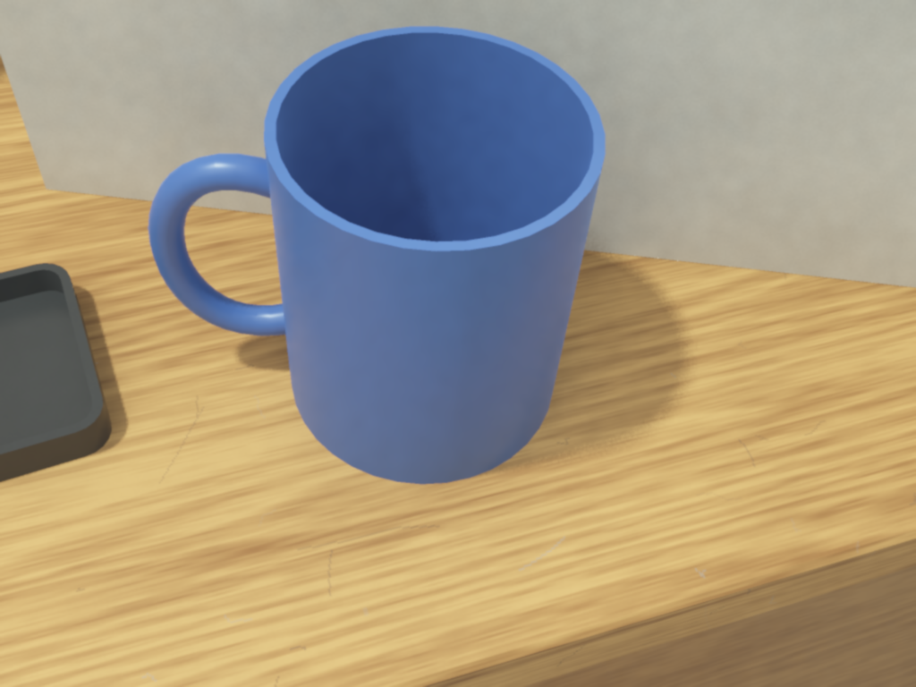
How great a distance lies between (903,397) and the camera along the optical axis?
355 mm

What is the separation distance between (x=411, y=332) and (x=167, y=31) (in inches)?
5.61

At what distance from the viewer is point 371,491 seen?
0.320 metres

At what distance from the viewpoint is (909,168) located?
1.131ft

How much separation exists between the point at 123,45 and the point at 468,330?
162 millimetres

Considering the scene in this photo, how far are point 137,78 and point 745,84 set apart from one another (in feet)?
0.652

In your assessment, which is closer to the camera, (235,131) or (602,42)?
(602,42)

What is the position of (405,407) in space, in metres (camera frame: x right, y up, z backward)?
(-0.015, -0.018, -0.291)

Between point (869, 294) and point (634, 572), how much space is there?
152mm

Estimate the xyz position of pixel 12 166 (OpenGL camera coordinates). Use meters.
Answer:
(-0.171, 0.068, -0.400)

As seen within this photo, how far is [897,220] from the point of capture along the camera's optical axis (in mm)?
363

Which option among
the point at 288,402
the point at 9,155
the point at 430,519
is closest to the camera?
the point at 430,519

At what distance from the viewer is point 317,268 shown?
0.858 ft

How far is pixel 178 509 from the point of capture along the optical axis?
31.2cm

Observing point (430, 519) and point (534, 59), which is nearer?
point (534, 59)

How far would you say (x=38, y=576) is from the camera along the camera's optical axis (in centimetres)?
29.7

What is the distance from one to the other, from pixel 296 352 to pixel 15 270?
0.113 m

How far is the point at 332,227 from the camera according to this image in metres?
0.245

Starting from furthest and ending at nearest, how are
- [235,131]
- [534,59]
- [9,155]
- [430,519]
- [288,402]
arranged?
1. [9,155]
2. [235,131]
3. [288,402]
4. [430,519]
5. [534,59]

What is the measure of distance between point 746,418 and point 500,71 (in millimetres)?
141

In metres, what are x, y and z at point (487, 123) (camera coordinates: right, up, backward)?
(0.009, 0.067, -0.315)

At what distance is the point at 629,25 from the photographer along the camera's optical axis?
313 mm

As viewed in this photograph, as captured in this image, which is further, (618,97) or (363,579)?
(618,97)
